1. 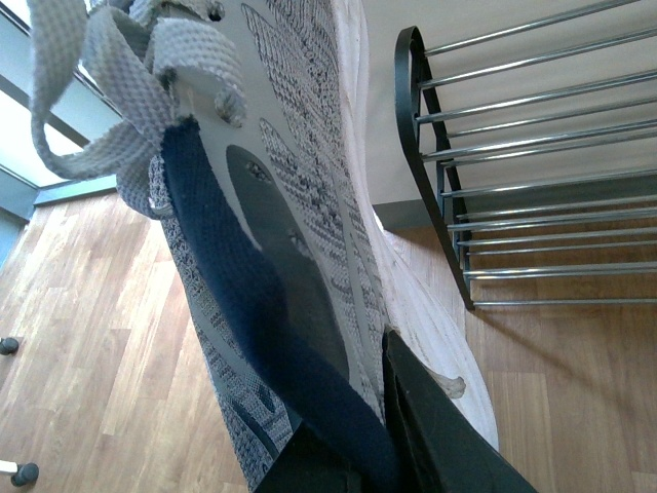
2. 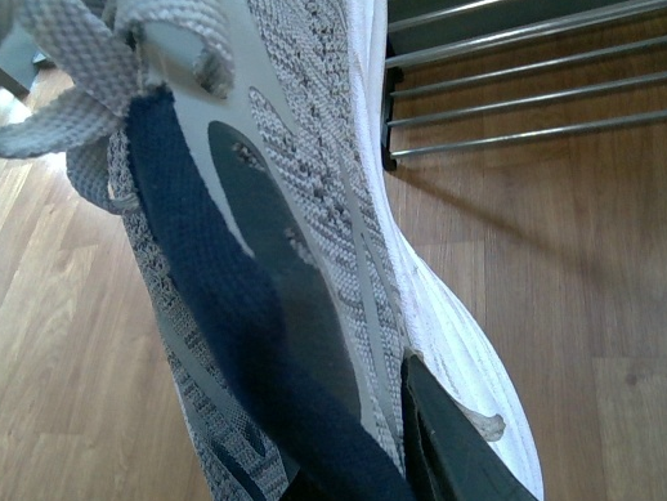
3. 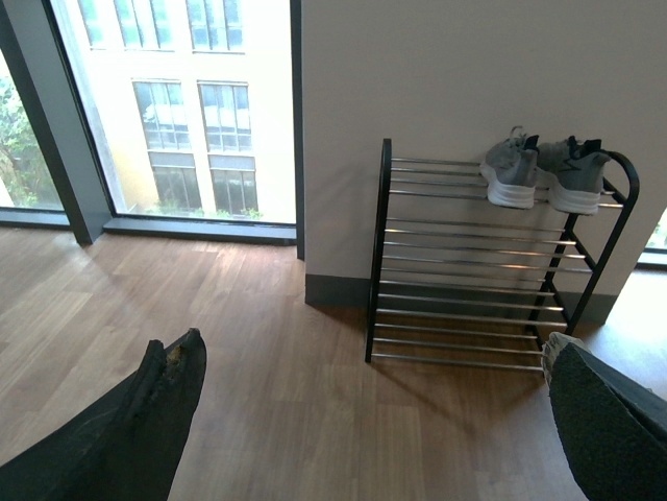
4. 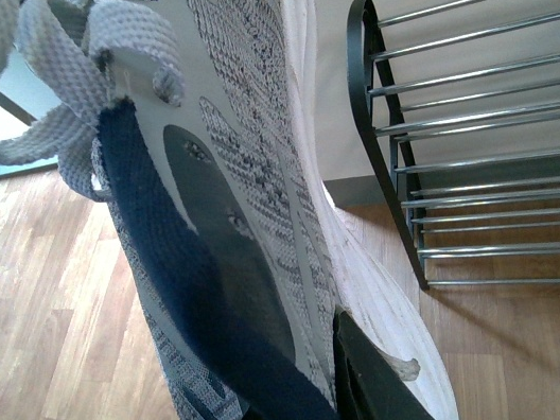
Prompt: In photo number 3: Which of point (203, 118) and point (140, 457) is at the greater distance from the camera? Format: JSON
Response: {"answer": "point (203, 118)"}

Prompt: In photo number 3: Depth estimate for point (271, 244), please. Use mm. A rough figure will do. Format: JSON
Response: {"answer_mm": 1555}

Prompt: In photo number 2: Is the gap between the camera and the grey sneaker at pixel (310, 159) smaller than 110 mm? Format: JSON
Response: {"answer": true}

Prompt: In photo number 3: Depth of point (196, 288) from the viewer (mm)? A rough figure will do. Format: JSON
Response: {"answer_mm": 1321}

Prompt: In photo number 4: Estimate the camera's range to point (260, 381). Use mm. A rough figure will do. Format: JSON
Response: {"answer_mm": 65}

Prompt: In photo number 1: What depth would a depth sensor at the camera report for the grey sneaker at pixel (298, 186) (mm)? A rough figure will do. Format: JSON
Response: {"answer_mm": 87}

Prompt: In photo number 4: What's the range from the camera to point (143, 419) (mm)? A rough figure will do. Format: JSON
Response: {"answer_mm": 936}

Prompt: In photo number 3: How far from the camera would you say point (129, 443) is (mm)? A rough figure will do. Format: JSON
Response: {"answer_mm": 69}

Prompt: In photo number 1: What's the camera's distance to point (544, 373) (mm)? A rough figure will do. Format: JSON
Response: {"answer_mm": 689}

